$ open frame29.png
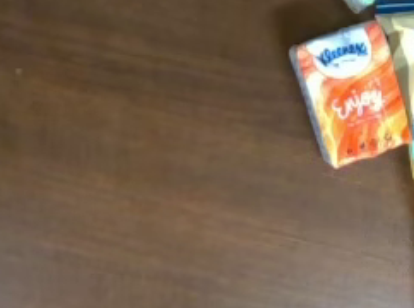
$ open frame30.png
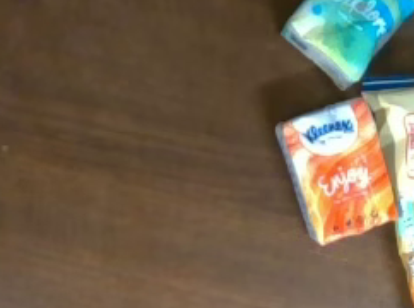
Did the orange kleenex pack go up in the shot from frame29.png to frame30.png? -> no
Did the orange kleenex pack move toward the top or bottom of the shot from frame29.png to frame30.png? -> bottom
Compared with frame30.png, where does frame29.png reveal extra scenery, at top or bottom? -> bottom
